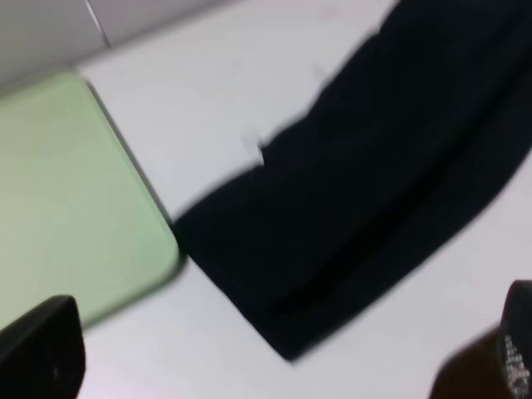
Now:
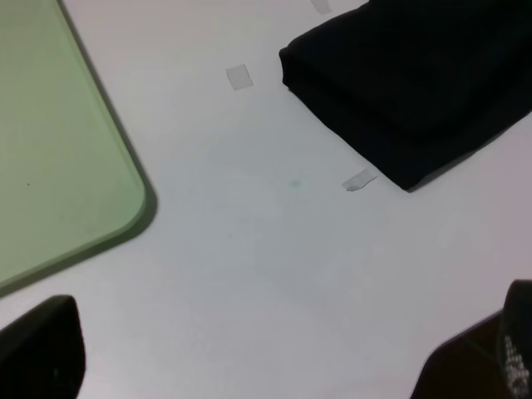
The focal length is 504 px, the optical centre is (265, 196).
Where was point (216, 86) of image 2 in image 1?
[232, 153]
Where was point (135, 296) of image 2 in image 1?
[177, 342]
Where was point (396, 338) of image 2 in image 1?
[408, 361]
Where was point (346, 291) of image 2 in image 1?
[360, 322]
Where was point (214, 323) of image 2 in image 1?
[246, 360]
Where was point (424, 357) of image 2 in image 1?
[434, 376]
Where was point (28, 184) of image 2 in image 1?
[80, 253]
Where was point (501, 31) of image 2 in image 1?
[476, 81]
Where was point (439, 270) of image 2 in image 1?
[441, 296]
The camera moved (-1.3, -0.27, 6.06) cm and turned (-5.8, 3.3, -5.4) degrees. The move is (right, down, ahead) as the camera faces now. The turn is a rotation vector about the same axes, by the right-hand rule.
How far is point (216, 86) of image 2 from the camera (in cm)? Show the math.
Same point in image 1: (232, 153)
Lens distortion: small
Without the rotation = (232, 153) rotated by (5.8, -3.3, 5.4) degrees = (209, 96)
Parallax in y = 96 - 86 = 10 px
Pixels from centre = 96 - 196 = -100 px
Depth = (focal length * move down - pixels from centre * move ahead) / parallax = (504 * (-0.27) - (-100) * 6.06) / 10 = (-136.08 - (-606)) / 10 = 469.92 / 10 = 47.0 cm
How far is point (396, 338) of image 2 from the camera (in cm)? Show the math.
Same point in image 1: (408, 361)
Lens distortion: small
Without the rotation = (408, 361) rotated by (5.8, -3.3, 5.4) degrees = (361, 315)
Parallax in x = 361 - 396 = -35 px
Pixels from centre = 361 - 265 = 96 px
Depth = (focal length * move right - pixels from centre * move ahead) / parallax = (504 * (-1.3) - 96 * 6.06) / (-35) = (-655.2 - 581.76) / (-35) = -1236.96 / (-35) = 35.3 cm
